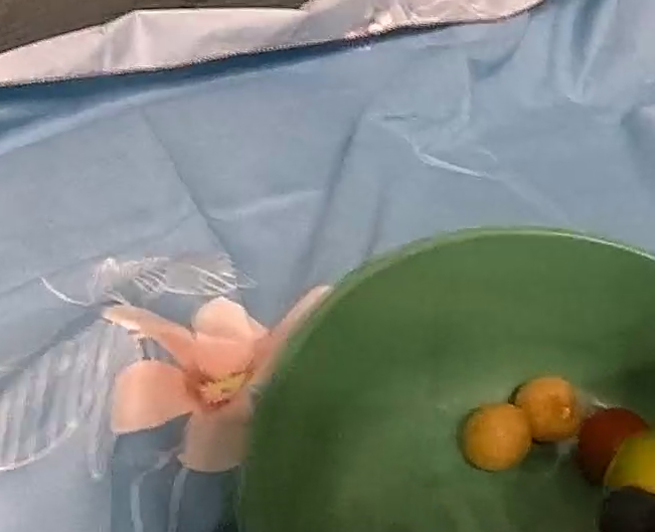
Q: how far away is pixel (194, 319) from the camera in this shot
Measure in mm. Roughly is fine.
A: Looks like 259 mm.
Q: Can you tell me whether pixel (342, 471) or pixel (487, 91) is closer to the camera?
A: That would be pixel (342, 471).
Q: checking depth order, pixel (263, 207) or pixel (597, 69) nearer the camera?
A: Closer: pixel (263, 207)
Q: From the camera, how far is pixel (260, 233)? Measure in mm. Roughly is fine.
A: I'd say 324 mm.
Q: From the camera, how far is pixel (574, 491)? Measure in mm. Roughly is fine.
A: It's 218 mm away.
